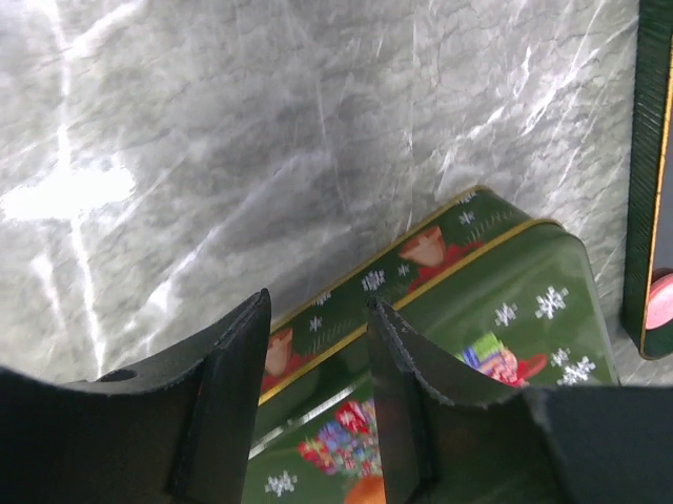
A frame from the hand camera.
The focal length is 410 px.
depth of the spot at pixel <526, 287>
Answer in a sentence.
It's 15.2 centimetres away.

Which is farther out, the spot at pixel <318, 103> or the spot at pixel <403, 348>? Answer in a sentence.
I'd go with the spot at pixel <318, 103>.

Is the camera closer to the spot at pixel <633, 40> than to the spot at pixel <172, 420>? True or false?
False

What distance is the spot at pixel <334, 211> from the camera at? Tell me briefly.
Roughly 17.5 centimetres.

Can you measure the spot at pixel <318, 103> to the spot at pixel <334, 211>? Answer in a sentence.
The distance is about 4.5 centimetres.

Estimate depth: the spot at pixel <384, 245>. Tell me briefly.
19.3 centimetres or so.

